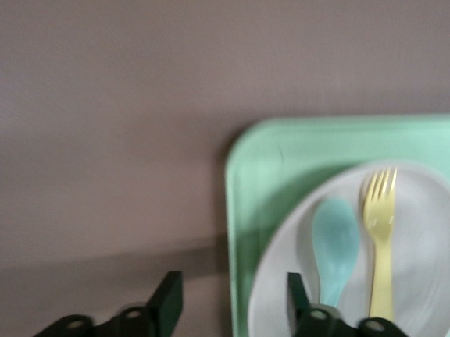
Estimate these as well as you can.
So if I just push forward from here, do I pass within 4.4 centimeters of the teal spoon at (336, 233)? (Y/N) N
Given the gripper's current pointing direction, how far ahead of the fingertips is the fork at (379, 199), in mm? About 61 millimeters, forward only.
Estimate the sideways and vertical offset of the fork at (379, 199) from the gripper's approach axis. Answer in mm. Move 103 millimeters right and 48 millimeters up.
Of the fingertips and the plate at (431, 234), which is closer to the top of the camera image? The plate at (431, 234) is nearer the top of the camera image than the fingertips.
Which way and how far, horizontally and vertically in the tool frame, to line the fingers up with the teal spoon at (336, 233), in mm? You'd move 69 millimeters right and 25 millimeters up.
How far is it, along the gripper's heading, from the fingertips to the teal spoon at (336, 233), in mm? Something like 51 millimeters.
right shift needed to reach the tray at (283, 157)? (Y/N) Y
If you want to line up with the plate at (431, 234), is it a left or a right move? My answer: right.
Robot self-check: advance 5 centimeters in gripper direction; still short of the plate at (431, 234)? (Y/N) Y
